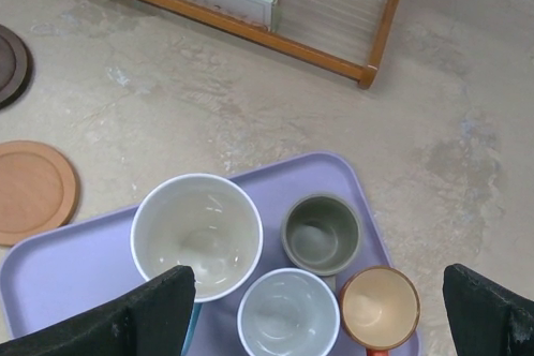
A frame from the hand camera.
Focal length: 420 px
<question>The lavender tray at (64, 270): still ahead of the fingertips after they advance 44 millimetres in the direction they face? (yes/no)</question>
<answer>yes</answer>
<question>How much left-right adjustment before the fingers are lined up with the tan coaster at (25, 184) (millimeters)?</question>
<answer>left by 246</answer>
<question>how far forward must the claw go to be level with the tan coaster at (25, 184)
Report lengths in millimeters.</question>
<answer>164</answer>
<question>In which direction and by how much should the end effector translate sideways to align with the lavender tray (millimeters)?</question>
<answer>left by 209</answer>
